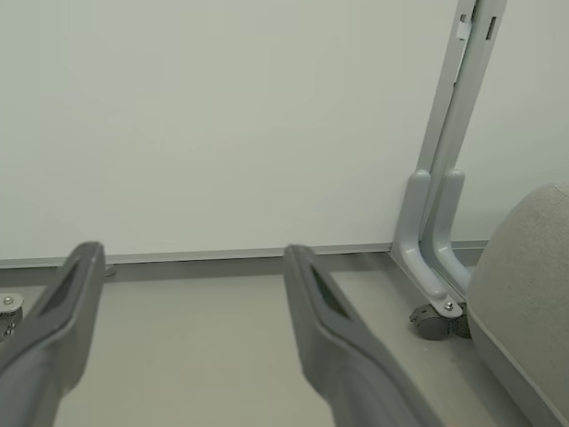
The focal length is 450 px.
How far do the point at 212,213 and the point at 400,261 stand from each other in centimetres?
37.8

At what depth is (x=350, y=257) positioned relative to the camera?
3.432ft

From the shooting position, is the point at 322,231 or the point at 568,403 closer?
the point at 568,403

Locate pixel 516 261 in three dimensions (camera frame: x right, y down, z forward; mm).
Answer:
(302, 65, 670)

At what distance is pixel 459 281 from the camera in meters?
0.90

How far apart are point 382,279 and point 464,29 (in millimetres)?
474

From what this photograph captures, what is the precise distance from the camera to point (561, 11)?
2.728ft

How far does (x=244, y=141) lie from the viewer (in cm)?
78.5

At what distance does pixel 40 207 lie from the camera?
73.4cm

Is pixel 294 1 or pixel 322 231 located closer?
pixel 294 1

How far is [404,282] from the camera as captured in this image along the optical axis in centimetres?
98.3

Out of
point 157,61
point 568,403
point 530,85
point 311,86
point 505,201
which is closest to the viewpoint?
point 568,403

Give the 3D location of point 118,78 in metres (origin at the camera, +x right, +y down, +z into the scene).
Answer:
(-0.254, -0.212, 0.675)

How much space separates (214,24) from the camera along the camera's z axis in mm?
683

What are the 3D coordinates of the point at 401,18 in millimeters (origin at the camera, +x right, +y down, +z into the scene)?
(177, -302, 765)

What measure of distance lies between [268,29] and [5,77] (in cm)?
41.1

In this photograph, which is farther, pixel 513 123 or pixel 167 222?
pixel 513 123

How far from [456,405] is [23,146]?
31.12 inches

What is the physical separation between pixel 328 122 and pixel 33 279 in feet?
2.11

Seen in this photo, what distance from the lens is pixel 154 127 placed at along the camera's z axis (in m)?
0.73

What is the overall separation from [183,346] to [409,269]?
44.9 cm

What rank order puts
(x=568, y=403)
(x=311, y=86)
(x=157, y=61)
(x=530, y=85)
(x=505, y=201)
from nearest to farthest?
1. (x=568, y=403)
2. (x=157, y=61)
3. (x=311, y=86)
4. (x=530, y=85)
5. (x=505, y=201)

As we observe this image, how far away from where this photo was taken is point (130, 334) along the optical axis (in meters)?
0.75
